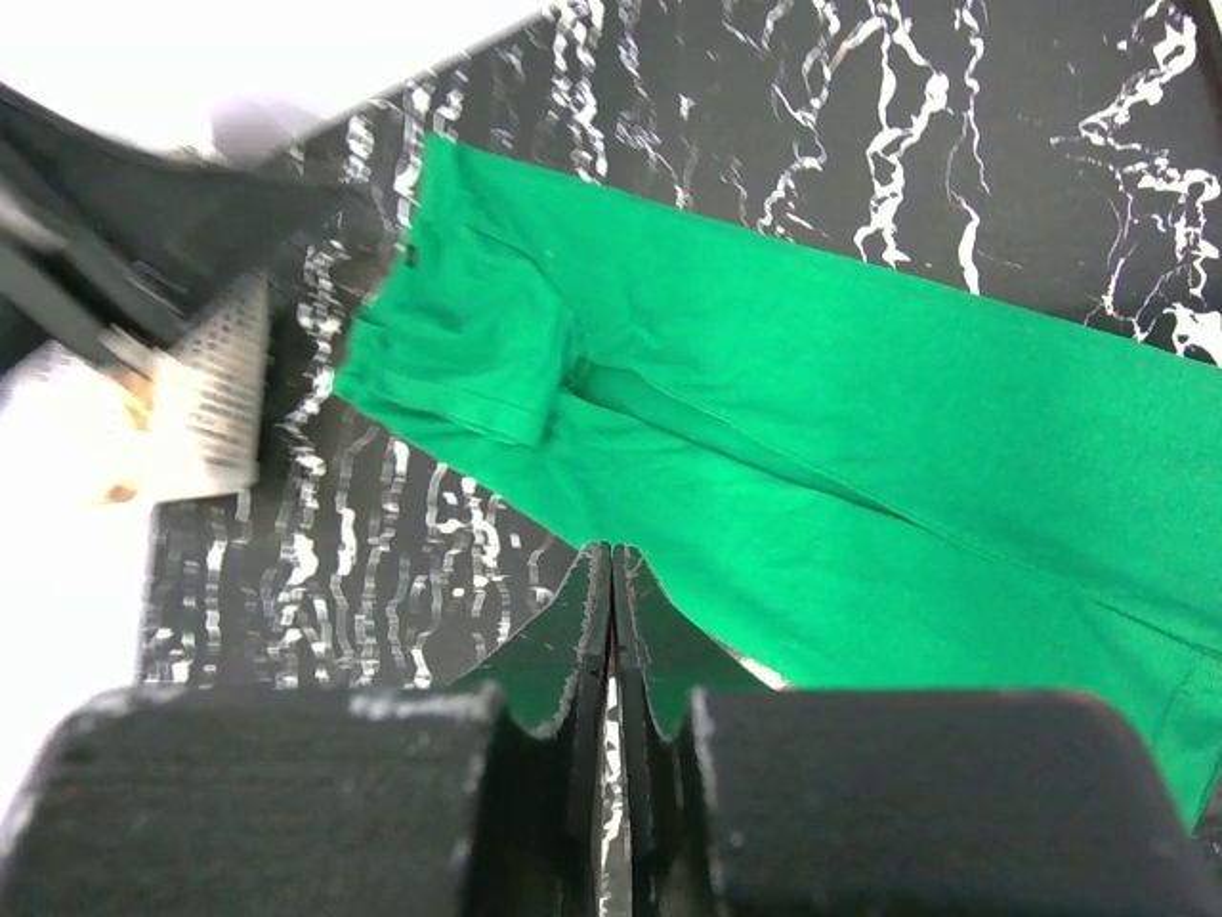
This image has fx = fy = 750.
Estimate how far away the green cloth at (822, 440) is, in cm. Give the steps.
True size ≈ 21.9 cm
Endpoints: (750, 654), (881, 270)
Size in the image = √((881 − 750)² + (654 − 270)²) = 406 px
Depth = focal length × true size / size in the image = 750 × 21.9 / 406 = 40.5 cm
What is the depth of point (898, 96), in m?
0.418
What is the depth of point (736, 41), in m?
0.482
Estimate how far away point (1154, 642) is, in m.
0.314
